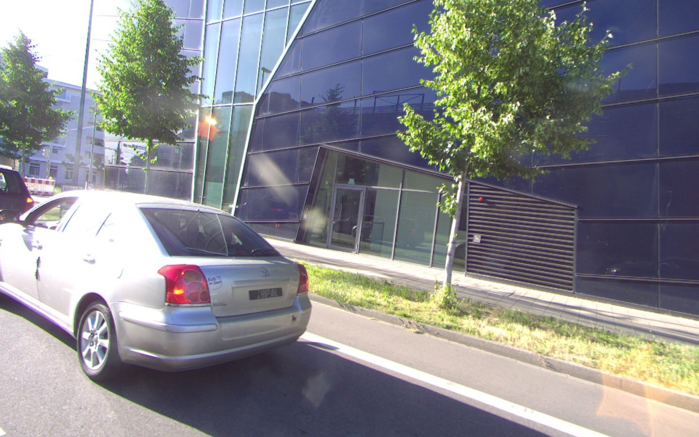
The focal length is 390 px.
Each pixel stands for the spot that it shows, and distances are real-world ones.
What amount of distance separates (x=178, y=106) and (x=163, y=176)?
844 cm

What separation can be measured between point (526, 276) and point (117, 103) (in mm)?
11776

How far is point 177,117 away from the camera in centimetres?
1299

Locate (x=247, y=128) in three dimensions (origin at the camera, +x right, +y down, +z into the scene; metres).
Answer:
(-4.25, -3.60, 16.51)

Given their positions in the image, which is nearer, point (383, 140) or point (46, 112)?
point (383, 140)

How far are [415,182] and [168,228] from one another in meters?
11.7

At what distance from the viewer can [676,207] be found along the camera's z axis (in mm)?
8663

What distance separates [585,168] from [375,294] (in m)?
6.34

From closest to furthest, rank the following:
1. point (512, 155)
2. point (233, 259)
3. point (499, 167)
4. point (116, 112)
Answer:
1. point (233, 259)
2. point (512, 155)
3. point (499, 167)
4. point (116, 112)

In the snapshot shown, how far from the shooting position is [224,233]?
3.86m

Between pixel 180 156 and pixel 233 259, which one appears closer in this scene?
pixel 233 259

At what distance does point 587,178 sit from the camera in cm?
964

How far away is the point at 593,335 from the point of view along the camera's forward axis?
6.31 m

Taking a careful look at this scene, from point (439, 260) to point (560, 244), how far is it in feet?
21.2

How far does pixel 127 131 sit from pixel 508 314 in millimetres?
10859

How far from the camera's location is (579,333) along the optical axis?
20.6ft

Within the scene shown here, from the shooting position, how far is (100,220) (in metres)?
3.75

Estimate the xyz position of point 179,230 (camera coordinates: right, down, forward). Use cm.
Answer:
(-151, 10, 352)

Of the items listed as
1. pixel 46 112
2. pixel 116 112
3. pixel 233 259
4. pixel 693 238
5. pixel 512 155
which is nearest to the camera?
pixel 233 259

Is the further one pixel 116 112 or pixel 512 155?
pixel 116 112

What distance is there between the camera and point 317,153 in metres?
14.3

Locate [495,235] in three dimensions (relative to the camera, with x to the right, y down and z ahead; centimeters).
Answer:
(407, 45, 1082)

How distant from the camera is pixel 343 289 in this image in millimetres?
7710
